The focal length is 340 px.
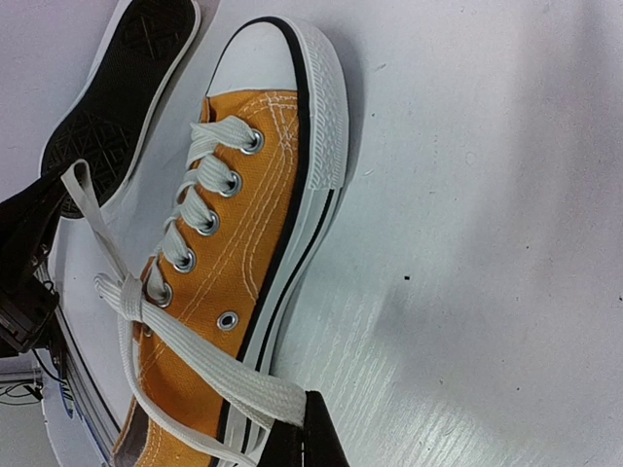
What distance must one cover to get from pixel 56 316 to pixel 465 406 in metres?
0.607

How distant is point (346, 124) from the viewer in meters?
0.133

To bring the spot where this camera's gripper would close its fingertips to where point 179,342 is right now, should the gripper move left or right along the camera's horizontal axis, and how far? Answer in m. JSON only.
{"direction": "left", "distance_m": 0.042}

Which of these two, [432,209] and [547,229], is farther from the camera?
[432,209]

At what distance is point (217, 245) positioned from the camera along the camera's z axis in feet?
0.389

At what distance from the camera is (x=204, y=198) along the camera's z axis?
121mm

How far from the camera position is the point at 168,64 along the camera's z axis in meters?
0.234

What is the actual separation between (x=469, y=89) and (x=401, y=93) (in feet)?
0.097

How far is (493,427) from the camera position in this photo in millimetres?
97

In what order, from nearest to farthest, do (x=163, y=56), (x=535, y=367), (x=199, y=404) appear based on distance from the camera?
1. (x=535, y=367)
2. (x=199, y=404)
3. (x=163, y=56)

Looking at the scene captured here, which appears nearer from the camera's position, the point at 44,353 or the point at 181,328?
the point at 181,328

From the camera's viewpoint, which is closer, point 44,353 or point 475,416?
point 475,416

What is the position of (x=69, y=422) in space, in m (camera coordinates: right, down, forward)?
(-0.422, 0.338, 0.434)

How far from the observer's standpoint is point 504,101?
0.340 feet

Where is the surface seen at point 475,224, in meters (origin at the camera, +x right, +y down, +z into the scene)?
(0.061, -0.004, 0.110)

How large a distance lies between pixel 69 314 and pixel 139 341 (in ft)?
1.448

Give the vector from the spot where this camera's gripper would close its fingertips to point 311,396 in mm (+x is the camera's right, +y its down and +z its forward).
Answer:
(0, -5, -6)

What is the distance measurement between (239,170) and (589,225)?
125 millimetres

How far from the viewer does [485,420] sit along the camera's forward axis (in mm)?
99

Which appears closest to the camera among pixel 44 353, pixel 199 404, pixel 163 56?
pixel 199 404

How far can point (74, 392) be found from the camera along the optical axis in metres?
0.380

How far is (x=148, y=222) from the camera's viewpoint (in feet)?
0.839

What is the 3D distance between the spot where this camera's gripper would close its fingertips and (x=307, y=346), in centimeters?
5.7

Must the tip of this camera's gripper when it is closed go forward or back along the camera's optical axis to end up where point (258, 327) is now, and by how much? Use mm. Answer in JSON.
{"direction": "forward", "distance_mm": 41}

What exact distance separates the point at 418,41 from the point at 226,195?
10.6 cm

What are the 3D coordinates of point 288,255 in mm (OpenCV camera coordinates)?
(-6, 8, 131)
